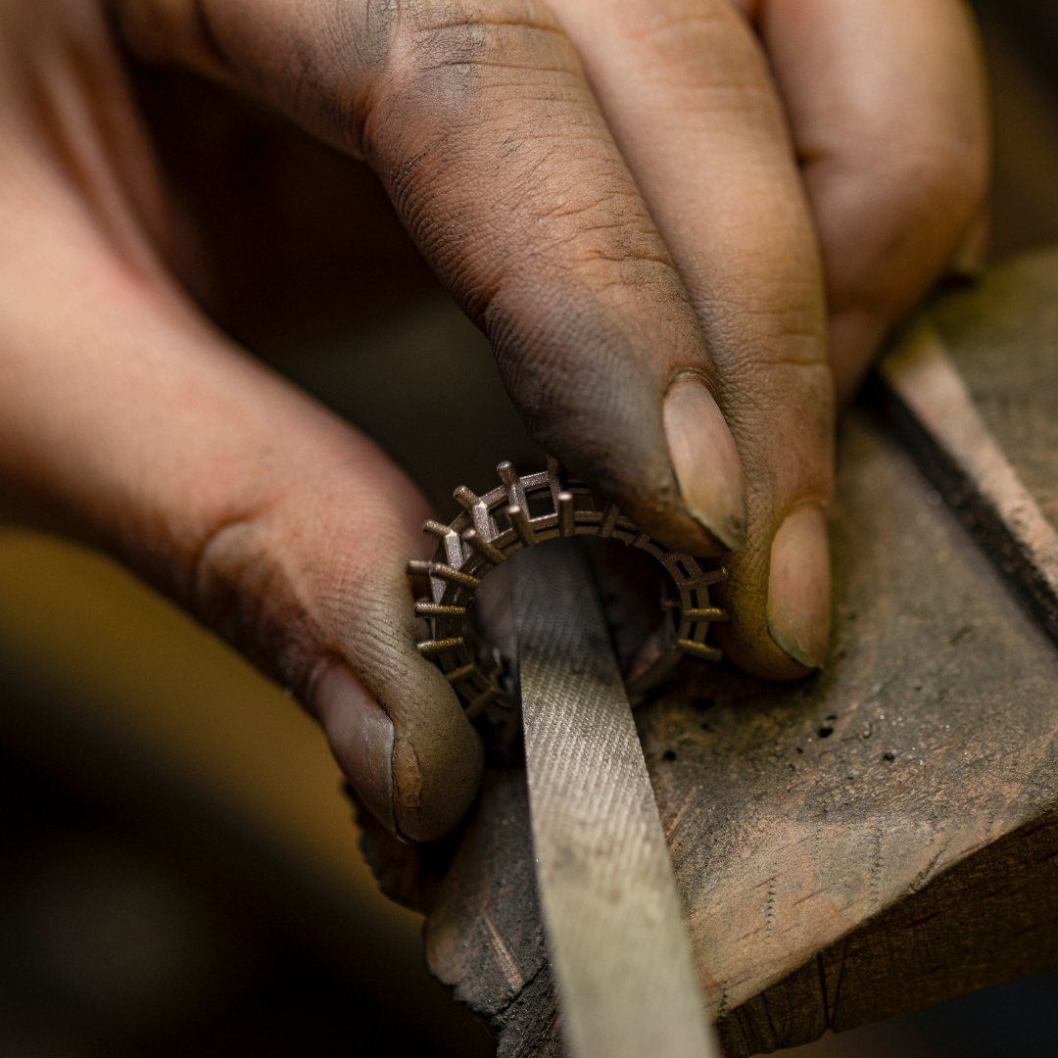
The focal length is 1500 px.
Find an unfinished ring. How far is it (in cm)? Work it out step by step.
Pixel: (525, 529)
Edge pixels: (410, 560), (722, 580)
Size in pixels = √((722 − 410)² + (580 − 560)²) = 313 px
True size ≈ 2.4 cm
Depth = focal length × true size ÷ size in pixels = 1500 × 2.4 ÷ 313 = 11.5 cm
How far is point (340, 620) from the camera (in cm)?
12.2
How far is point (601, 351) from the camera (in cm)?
10.6
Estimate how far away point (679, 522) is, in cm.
10.6
